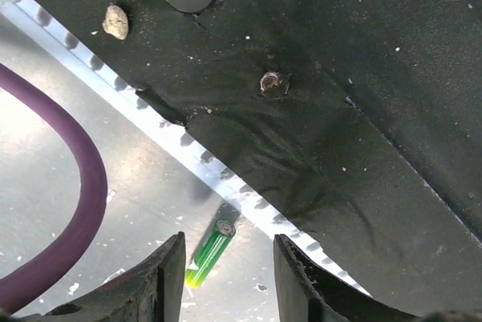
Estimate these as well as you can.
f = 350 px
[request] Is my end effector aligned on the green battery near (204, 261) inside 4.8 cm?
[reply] Yes
